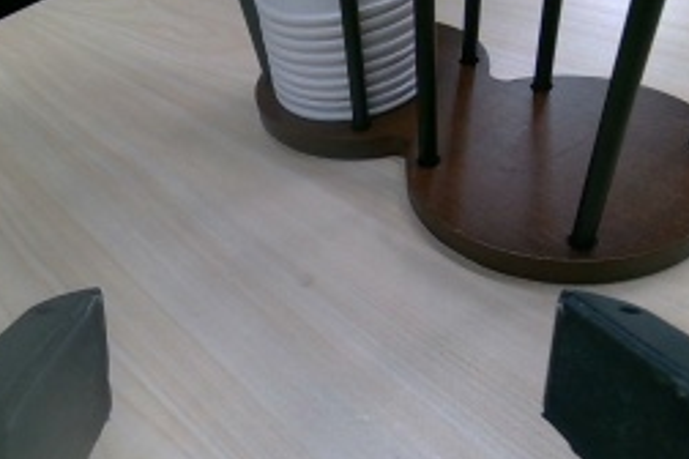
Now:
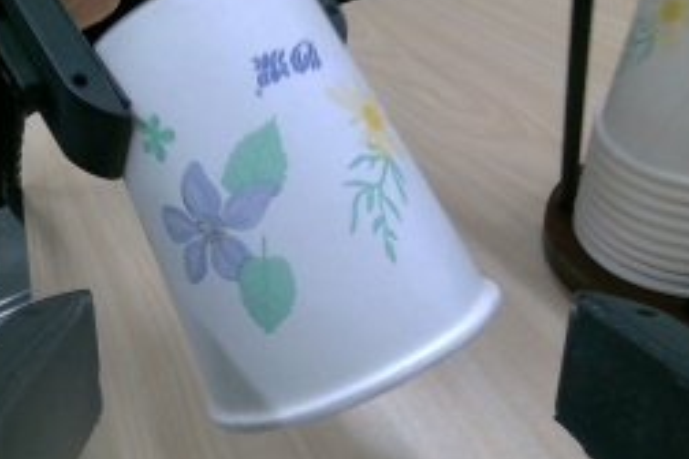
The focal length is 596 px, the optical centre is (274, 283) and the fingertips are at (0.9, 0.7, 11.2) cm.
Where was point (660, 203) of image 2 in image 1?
[303, 43]
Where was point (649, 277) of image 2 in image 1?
[321, 110]
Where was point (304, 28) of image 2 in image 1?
out of view
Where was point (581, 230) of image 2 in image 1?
[276, 92]
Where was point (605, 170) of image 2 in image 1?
[268, 30]
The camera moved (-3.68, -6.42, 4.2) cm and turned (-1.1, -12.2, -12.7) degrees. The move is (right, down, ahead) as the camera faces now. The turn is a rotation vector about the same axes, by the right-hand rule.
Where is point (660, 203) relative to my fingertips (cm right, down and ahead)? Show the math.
In image 1: (303, 43)
Lens distortion: small
With the camera's turn undone = (303, 43) rotated by (1.1, 12.2, 12.7) degrees = (490, 46)
Disparity in x = 490 - 660 = -170 px
Pixels from centre = 490 - 274 = 216 px
Depth = (focal length * move right - pixels from centre * move ahead) / disparity = (596 * (-3.68) - 216 * 4.2) / (-170) = (-2193.28 - 907.2) / (-170) = -3100.48 / (-170) = 18.2 cm
Right of the camera = (x - centre x) * depth / focal length = (660 - 274) * 18.2 / 596 = 11.8 cm
Down from the camera = (y - centre y) * depth / focal length = (203 - 283) * 18.2 / 596 = -2.4 cm
From the fingertips = (right, down, depth) - fingertips = (11.8, -2.4, 18.2) - (0.9, 0.7, 11.2) = (10.9, -3.1, 7.0) cm
Would closing now pinch that exact spot? no
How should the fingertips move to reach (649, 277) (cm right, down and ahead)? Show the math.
In image 1: (321, 110)
Lens distortion: small
With the camera's turn undone = (321, 110) rotated by (1.1, 12.2, 12.7) degrees = (494, 119)
Disparity in y = 119 - 277 = -158 px
Pixels from centre = 119 - 283 = -164 px
Depth = (focal length * move down - pixels from centre * move ahead) / disparity = (596 * (-6.42) - (-164) * 4.2) / (-158) = (-3826.32 - (-688.8)) / (-158) = -3137.52 / (-158) = 19.9 cm
Right of the camera = (x - centre x) * depth / focal length = (649 - 274) * 19.9 / 596 = 12.5 cm
Down from the camera = (y - centre y) * depth / focal length = (277 - 283) * 19.9 / 596 = -0.2 cm
From the fingertips = (right, down, depth) - fingertips = (12.5, -0.2, 19.9) - (0.9, 0.7, 11.2) = (11.6, -0.9, 8.7) cm
Would closing now pinch that exact spot? no
